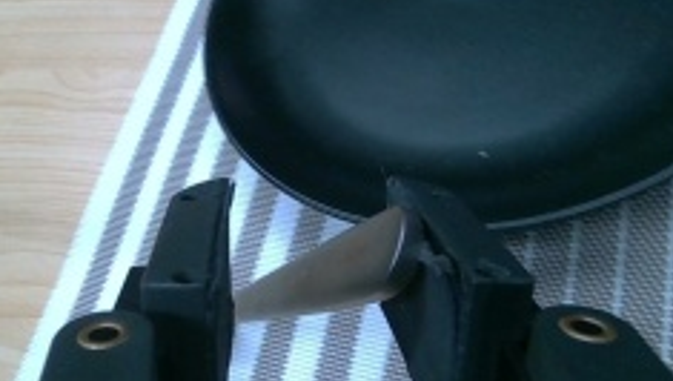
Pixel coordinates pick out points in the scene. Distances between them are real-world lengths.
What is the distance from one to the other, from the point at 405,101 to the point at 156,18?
155 mm

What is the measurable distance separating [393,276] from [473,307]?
0.78 inches

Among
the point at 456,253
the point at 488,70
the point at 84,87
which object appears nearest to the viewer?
the point at 456,253

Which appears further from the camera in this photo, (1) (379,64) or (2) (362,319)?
(1) (379,64)

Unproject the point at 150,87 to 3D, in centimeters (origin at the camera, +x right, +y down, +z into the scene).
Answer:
(-9.1, -5.0, 29.6)

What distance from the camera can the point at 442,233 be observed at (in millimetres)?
88

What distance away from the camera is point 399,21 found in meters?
0.254

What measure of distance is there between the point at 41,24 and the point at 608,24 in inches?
11.69

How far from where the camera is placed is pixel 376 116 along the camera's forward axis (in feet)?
0.779

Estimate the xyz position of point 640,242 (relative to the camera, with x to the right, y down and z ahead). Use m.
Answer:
(0.090, 0.015, 0.199)

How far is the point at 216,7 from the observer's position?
26.5cm

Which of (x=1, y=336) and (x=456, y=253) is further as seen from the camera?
(x=1, y=336)

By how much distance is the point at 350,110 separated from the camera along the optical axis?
242mm

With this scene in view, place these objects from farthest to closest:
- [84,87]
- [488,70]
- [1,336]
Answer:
[84,87] → [1,336] → [488,70]

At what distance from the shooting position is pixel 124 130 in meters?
0.288

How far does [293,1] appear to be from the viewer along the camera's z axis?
0.896 ft

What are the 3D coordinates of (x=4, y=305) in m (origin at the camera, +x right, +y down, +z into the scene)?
(-0.149, 0.052, 0.264)

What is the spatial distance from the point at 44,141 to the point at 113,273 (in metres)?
0.096

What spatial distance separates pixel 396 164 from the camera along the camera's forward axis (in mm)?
224

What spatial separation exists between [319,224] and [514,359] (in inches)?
6.29

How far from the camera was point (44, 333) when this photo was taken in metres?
0.250

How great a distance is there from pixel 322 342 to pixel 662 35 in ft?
0.493

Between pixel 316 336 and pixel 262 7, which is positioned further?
pixel 262 7
